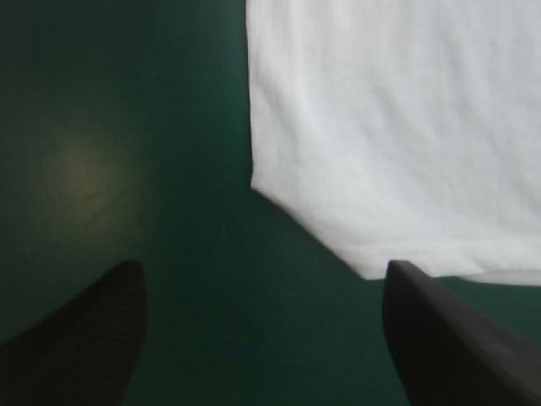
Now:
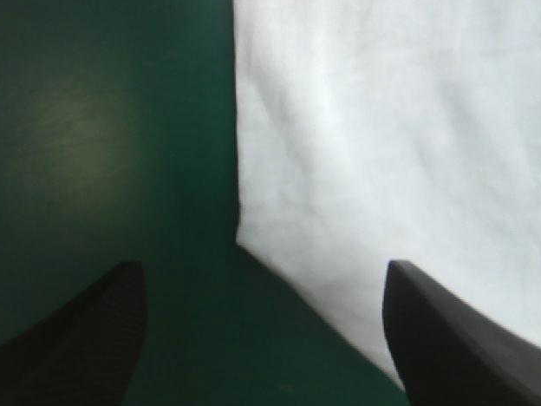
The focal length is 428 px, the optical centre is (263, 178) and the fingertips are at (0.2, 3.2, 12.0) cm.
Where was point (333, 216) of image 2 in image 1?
[312, 165]
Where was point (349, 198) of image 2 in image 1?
[322, 154]
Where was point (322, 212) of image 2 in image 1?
[304, 163]
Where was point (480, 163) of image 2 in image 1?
[403, 134]
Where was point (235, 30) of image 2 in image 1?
[248, 59]
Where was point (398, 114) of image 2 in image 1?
[349, 105]
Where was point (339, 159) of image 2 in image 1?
[314, 130]
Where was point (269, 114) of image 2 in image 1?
[270, 106]
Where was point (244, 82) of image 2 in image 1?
[254, 88]
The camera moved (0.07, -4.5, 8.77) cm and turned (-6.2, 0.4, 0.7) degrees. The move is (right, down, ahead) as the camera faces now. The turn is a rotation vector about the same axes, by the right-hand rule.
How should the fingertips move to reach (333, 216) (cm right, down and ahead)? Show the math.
Same point in image 1: (312, 165)
Lens distortion: small
Corrected for the turn = (312, 165) rotated by (6.2, -0.4, -0.7) degrees = (309, 118)
Parallax in y = 118 - 216 = -98 px
Pixels from centre = 118 - 178 = -60 px
Depth = (focal length * move down - pixels from centre * move ahead) / parallax = (428 * (-4.5) - (-60) * 8.77) / (-98) = (-1926 - (-526.2)) / (-98) = -1399.8 / (-98) = 14.3 cm
Right of the camera = (x - centre x) * depth / focal length = (333 - 263) * 14.3 / 428 = 2.3 cm
Down from the camera = (y - centre y) * depth / focal length = (216 - 178) * 14.3 / 428 = 1.3 cm
Offset = (right, down, depth) - fingertips = (2.3, 1.3, 14.3) - (0.2, 3.2, 12.0) = (2.1, -1.9, 2.3) cm
Between the fingers? no
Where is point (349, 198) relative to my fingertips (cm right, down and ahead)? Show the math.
Same point in image 1: (322, 154)
Lens distortion: small
Corrected for the turn = (322, 154) rotated by (6.2, -0.4, -0.7) degrees = (319, 106)
Parallax in y = 106 - 198 = -92 px
Pixels from centre = 106 - 178 = -72 px
Depth = (focal length * move down - pixels from centre * move ahead) / parallax = (428 * (-4.5) - (-72) * 8.77) / (-92) = (-1926 - (-631.44)) / (-92) = -1294.56 / (-92) = 14.1 cm
Right of the camera = (x - centre x) * depth / focal length = (349 - 263) * 14.1 / 428 = 2.8 cm
Down from the camera = (y - centre y) * depth / focal length = (198 - 178) * 14.1 / 428 = 0.7 cm
Offset = (right, down, depth) - fingertips = (2.8, 0.7, 14.1) - (0.2, 3.2, 12.0) = (2.6, -2.5, 2.1) cm
Between the fingers? no
